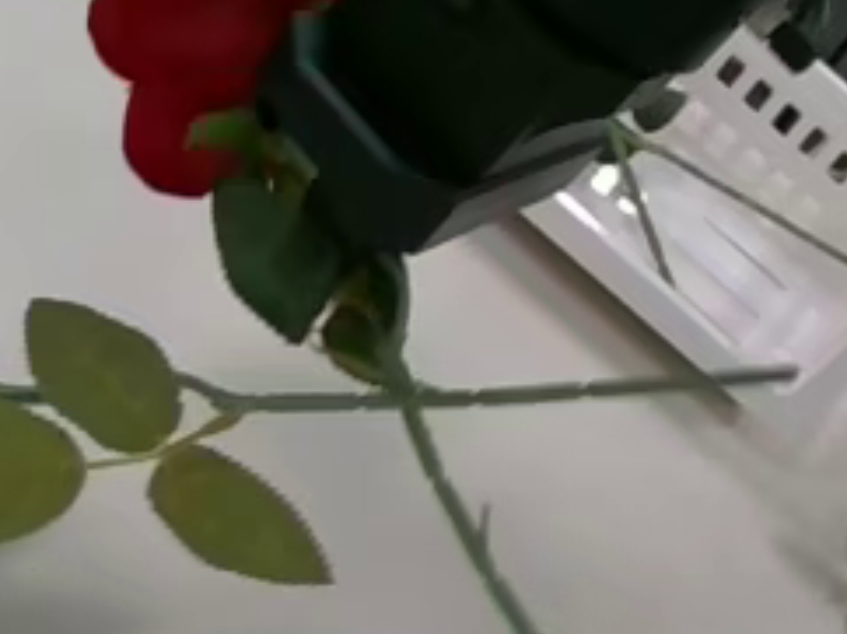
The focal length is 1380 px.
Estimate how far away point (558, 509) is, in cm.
61.8
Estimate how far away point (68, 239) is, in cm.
55.7
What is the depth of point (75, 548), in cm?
45.8
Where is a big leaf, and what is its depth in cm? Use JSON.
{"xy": [117, 383], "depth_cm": 42.5}
